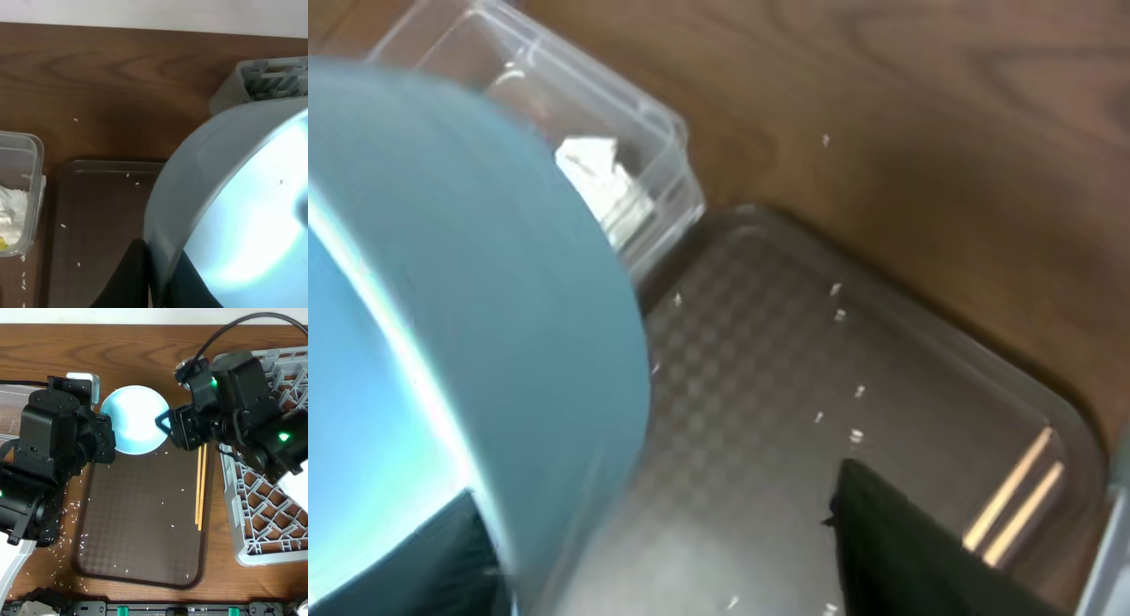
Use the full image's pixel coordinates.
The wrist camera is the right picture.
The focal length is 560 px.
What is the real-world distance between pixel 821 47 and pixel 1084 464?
0.354m

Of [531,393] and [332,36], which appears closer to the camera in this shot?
[531,393]

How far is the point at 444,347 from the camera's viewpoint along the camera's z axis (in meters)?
0.065

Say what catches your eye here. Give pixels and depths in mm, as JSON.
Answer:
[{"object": "bowl", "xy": [398, 293], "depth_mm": 61}]

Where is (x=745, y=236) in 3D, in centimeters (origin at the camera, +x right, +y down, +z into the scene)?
(1.9, -5.3, 42.1)

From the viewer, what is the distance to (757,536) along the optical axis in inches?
13.94

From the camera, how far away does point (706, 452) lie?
1.242 ft

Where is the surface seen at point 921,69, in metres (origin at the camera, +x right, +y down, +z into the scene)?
(0.154, -0.182, 0.431)

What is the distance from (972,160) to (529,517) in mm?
405

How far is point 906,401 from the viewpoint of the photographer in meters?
0.356

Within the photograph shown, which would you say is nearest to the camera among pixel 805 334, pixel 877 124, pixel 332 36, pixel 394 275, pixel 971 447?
pixel 394 275

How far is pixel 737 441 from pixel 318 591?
26.8 cm

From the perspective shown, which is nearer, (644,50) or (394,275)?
(394,275)

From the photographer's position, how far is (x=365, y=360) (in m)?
0.141

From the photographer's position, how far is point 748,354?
15.43 inches

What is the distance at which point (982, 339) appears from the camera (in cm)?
36.1

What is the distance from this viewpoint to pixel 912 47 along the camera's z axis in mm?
439

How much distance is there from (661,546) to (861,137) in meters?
0.327
